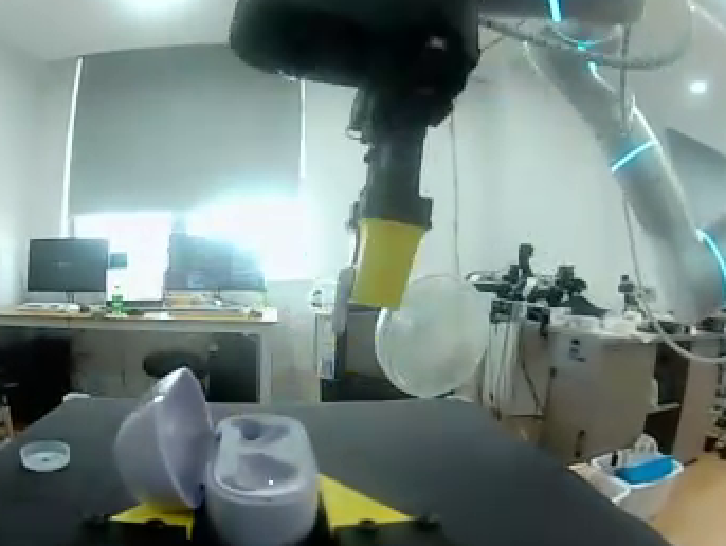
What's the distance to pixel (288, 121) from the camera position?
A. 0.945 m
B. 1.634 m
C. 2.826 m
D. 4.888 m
C.
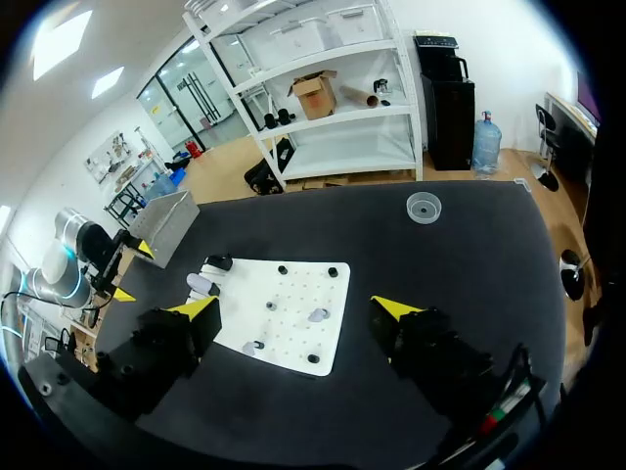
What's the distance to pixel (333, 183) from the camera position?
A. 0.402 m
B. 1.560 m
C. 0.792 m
B.
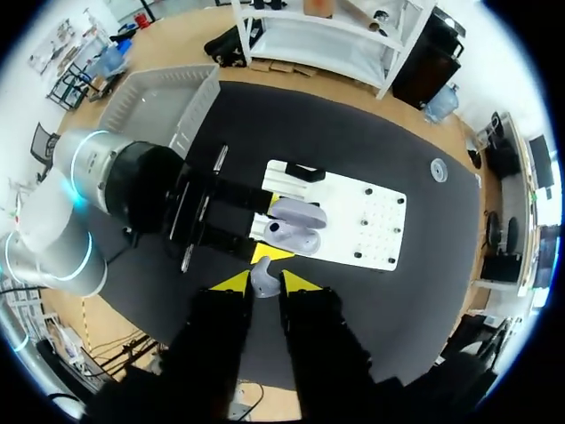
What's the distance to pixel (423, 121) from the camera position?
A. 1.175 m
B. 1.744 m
A.
